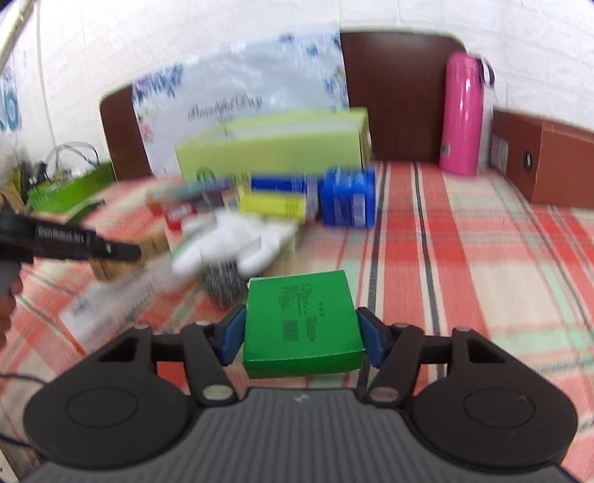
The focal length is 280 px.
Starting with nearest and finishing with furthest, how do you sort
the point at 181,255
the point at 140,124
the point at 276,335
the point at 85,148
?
1. the point at 276,335
2. the point at 181,255
3. the point at 140,124
4. the point at 85,148

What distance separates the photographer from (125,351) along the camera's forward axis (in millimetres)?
74

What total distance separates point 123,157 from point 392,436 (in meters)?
0.82

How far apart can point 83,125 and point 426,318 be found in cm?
97.9

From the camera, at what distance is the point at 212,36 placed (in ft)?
1.45

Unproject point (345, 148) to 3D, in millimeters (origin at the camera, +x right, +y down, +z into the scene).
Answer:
(59, -112, 329)

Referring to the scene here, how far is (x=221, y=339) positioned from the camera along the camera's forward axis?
0.10 meters

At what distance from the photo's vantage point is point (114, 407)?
43mm

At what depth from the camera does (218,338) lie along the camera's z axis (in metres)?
0.10

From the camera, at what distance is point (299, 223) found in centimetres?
26.8

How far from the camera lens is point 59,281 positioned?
0.29m

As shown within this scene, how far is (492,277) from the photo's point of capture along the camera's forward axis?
21.1 centimetres

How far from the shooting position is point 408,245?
270 mm

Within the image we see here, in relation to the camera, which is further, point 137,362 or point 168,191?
point 168,191

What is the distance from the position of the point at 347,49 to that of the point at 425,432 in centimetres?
50.2

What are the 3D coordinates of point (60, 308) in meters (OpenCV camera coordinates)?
(-0.283, 0.079, 0.245)

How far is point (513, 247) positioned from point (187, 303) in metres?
0.33

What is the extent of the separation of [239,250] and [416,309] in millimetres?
146

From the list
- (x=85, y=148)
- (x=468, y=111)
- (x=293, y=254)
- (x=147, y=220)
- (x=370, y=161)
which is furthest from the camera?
(x=85, y=148)

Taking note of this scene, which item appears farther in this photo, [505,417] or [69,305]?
[69,305]

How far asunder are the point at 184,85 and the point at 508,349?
65.0 centimetres

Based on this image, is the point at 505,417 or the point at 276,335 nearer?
the point at 505,417

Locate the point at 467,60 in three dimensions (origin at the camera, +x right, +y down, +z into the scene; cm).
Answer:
(25.2, -26.9, 30.1)
